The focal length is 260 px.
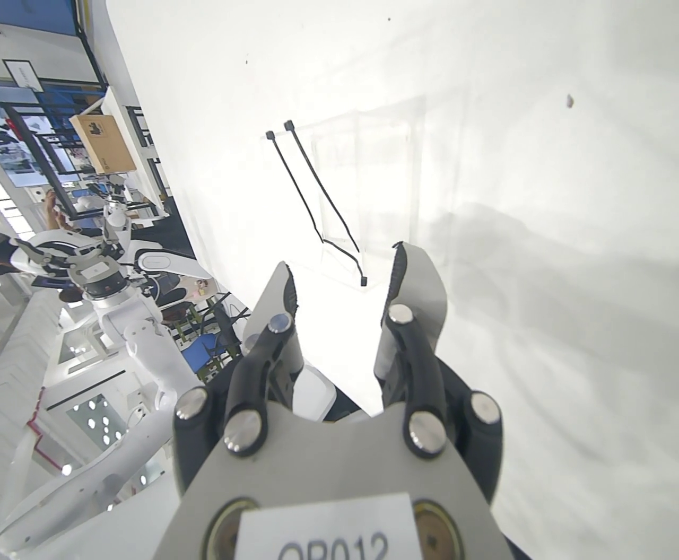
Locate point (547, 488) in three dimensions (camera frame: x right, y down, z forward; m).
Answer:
(0.126, 0.138, 0.148)

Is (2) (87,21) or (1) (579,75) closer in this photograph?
(1) (579,75)

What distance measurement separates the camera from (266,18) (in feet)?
0.572

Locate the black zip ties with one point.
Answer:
[318,181]

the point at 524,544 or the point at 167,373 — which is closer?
the point at 524,544

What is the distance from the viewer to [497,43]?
94 mm

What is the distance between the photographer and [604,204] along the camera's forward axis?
0.089 metres

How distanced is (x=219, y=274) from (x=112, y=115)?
60.81 inches

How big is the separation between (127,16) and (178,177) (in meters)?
0.260

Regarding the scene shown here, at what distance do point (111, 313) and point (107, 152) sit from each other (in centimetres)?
140.3

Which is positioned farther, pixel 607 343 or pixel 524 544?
pixel 524 544

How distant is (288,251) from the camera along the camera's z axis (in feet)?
0.913

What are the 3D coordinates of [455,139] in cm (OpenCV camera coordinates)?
(5.5, -6.3, 11.7)

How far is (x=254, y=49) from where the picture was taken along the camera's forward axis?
19.5cm

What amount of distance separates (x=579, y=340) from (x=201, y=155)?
477 mm

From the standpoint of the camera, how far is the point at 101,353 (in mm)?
4339

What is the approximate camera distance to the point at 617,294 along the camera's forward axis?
0.096 m

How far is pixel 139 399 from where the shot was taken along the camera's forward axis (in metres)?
4.539

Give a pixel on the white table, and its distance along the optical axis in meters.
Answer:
(530,159), 0.100 meters
